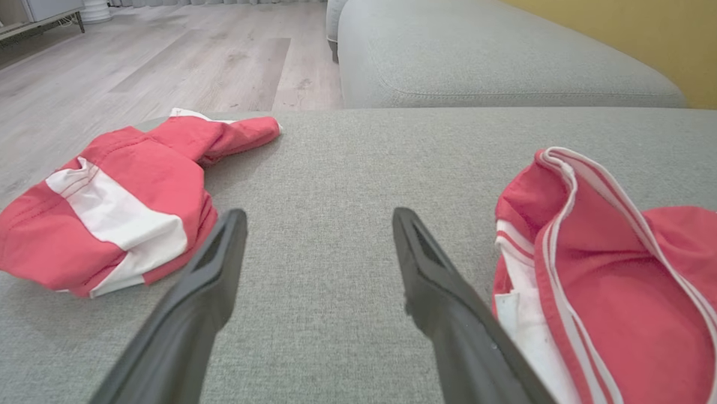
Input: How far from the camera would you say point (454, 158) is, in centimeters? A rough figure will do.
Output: 34 cm
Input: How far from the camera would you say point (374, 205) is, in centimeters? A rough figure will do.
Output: 28 cm
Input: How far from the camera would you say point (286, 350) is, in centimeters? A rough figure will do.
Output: 19 cm
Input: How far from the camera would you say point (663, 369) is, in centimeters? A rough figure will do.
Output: 17 cm
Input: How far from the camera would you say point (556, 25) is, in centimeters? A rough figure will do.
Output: 93 cm
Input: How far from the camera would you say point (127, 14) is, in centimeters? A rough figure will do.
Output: 287 cm
